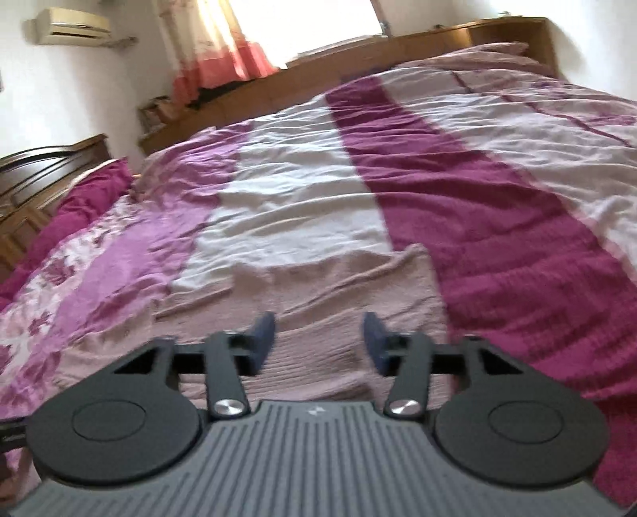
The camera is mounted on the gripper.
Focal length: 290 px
How distant is the surface at column 241, row 143 from the surface at column 551, row 304?
=> 35.6 inches
depth from camera for the surface at column 551, row 304
=> 6.1 inches
Compare the depth of the surface at column 349, row 208 and the surface at column 538, row 275. Which is farther?
=> the surface at column 349, row 208
Which is at less depth: the surface at column 166, row 188 or the surface at column 289, row 245?
=> the surface at column 289, row 245
Tell me the distance from the viewpoint to the surface at column 241, row 143.
=> 34.6 inches
The surface at column 165, row 73 is how far from the surface at column 538, row 275?
=> 117.6 inches
200 inches: is the surface at column 165, row 73 farther than that from the camera? (yes/no)
=> no
